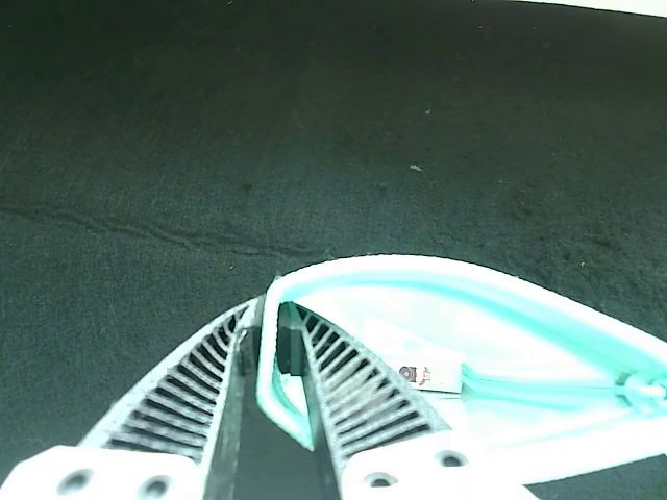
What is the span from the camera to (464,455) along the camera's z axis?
0.264 ft

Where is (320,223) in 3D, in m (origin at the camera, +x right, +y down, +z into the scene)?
(-0.009, -0.018, 0.340)

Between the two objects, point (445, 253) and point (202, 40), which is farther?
point (202, 40)

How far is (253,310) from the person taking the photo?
13.1 centimetres

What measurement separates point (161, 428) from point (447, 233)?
25.0cm

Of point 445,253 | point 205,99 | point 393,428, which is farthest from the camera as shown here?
point 205,99

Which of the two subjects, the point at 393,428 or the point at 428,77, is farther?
the point at 428,77

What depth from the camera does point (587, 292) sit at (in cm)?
27.3

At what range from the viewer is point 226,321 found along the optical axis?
126mm

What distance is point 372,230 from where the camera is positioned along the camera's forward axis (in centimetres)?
32.6

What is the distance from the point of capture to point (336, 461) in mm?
83

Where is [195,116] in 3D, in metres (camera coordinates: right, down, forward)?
(-0.121, -0.116, 0.415)

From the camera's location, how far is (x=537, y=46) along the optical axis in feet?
1.15

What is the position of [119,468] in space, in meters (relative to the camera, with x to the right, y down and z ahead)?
(-0.034, 0.035, 0.075)

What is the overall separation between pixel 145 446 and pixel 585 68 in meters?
0.36

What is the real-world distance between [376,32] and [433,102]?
9.2cm

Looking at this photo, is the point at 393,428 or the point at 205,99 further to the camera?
the point at 205,99

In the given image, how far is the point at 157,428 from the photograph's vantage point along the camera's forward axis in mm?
89

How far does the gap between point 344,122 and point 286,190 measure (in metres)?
0.07

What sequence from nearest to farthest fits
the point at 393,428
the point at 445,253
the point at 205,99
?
the point at 393,428
the point at 445,253
the point at 205,99

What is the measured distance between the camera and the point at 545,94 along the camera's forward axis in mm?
332

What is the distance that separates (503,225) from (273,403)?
8.82 inches

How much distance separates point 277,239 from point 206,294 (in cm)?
6.5
